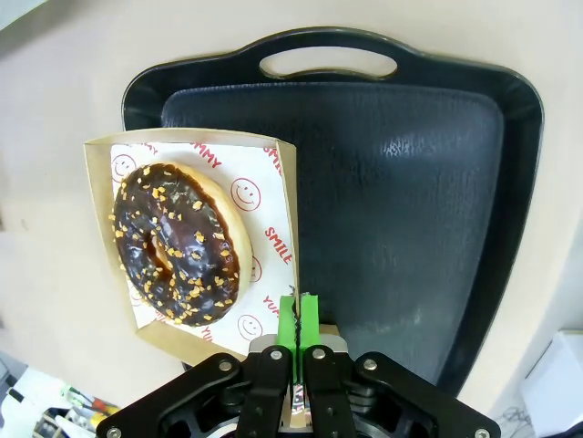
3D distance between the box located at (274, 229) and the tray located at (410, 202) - 123 mm
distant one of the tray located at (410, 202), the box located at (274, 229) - the tray
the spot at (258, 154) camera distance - 136 mm
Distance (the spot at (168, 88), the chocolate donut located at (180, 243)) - 130 mm
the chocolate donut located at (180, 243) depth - 142 mm
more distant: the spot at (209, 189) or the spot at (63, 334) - the spot at (63, 334)
